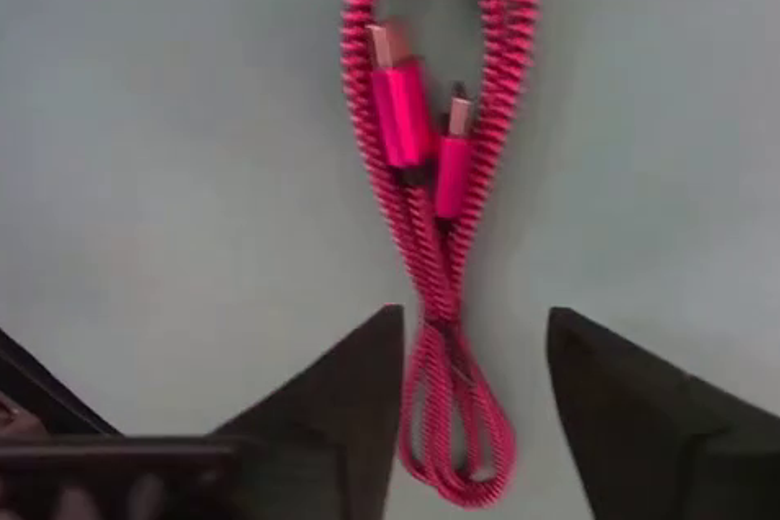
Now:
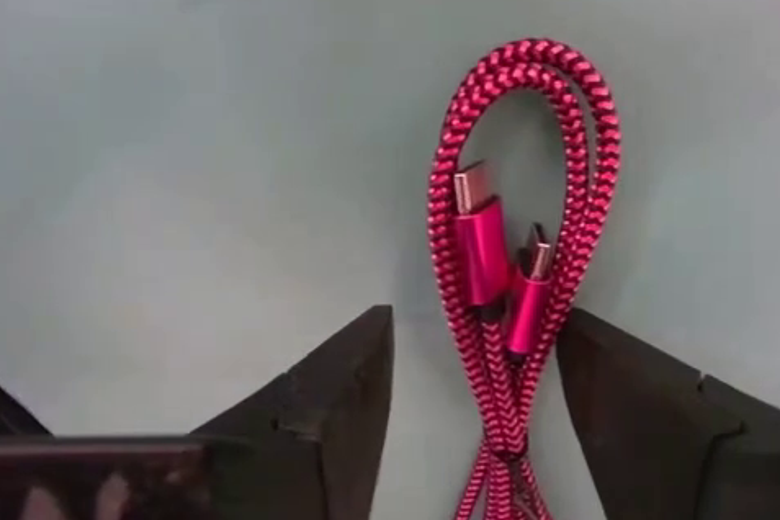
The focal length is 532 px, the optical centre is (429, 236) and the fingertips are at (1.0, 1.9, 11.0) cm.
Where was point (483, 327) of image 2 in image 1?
[407, 193]
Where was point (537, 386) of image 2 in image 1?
[467, 253]
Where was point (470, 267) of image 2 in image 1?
[387, 126]
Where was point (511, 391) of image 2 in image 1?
[441, 257]
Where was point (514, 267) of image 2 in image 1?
[435, 131]
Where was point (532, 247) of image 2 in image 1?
[450, 106]
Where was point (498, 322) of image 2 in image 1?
[422, 187]
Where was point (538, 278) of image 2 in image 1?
[457, 136]
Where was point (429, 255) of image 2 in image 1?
[347, 116]
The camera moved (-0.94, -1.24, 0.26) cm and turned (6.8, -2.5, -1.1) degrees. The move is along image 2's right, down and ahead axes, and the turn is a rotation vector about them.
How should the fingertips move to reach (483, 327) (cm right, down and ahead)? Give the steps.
In image 1: (407, 193)
Lens distortion: small
Without the rotation = (407, 193) rotated by (-6.8, 2.5, 1.1) degrees = (430, 256)
Disparity in y = 256 - 327 = -71 px
Pixels from centre = 256 - 236 = 20 px
Depth = (focal length * move down - pixels from centre * move ahead) / disparity = (532 * (-1.24) - 20 * 0.26) / (-71) = (-659.68 - 5.2) / (-71) = -664.88 / (-71) = 9.4 cm
Right of the camera = (x - centre x) * depth / focal length = (483 - 429) * 9.4 / 532 = 1.0 cm
Down from the camera = (y - centre y) * depth / focal length = (327 - 236) * 9.4 / 532 = 1.6 cm
From the fingertips = (right, down, depth) - fingertips = (1.0, 1.6, 9.4) - (1.0, 1.9, 11.0) = (0.0, -0.3, -1.6) cm
Between the fingers? yes
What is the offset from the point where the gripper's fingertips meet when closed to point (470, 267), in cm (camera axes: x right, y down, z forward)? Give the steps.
In image 1: (387, 126)
Lens distortion: small
Without the rotation = (387, 126) rotated by (-6.8, 2.5, 1.1) degrees = (412, 190)
Disparity in y = 190 - 267 = -77 px
Pixels from centre = 190 - 236 = -46 px
Depth = (focal length * move down - pixels from centre * move ahead) / disparity = (532 * (-1.24) - (-46) * 0.26) / (-77) = (-659.68 - (-11.96)) / (-77) = -647.72 / (-77) = 8.4 cm
Right of the camera = (x - centre x) * depth / focal length = (470 - 429) * 8.4 / 532 = 0.6 cm
Down from the camera = (y - centre y) * depth / focal length = (267 - 236) * 8.4 / 532 = 0.5 cm
From the fingertips = (right, down, depth) - fingertips = (0.6, 0.5, 8.4) - (1.0, 1.9, 11.0) = (-0.4, -1.4, -2.6) cm
Between the fingers? no
